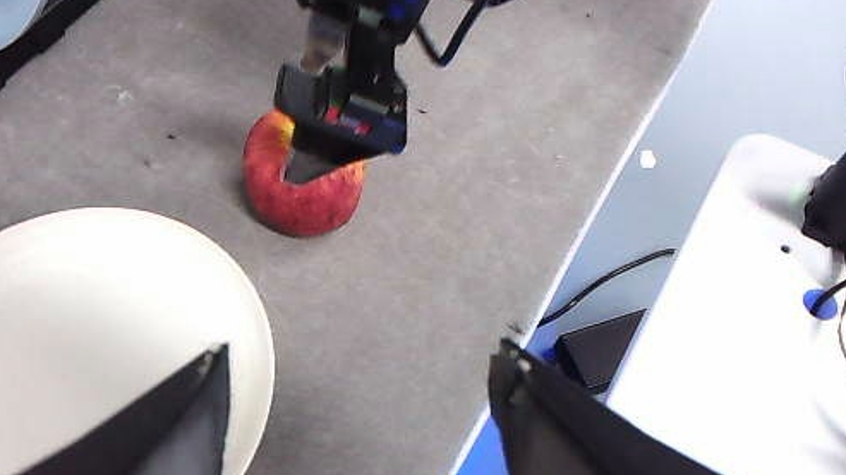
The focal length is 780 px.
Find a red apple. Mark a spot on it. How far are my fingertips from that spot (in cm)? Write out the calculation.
Where the fingertips would meet: at (362, 367), depth ≈ 13.3 cm
Red apple: at (313, 208), depth ≈ 43.6 cm
Ahead = object depth − fingertip depth = 43.6 − 13.3 = 30.3 cm
Right of the fingertips ≈ -2.8 cm
Down from the fingertips ≈ -2.8 cm
Straight-line distance = √(ahead² + right² + down²) = √(30.3² + (-2.8)² + (-2.8)²) = 30.6 cm
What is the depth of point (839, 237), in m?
0.463
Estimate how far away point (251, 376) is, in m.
0.414
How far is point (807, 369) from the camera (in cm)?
43.4
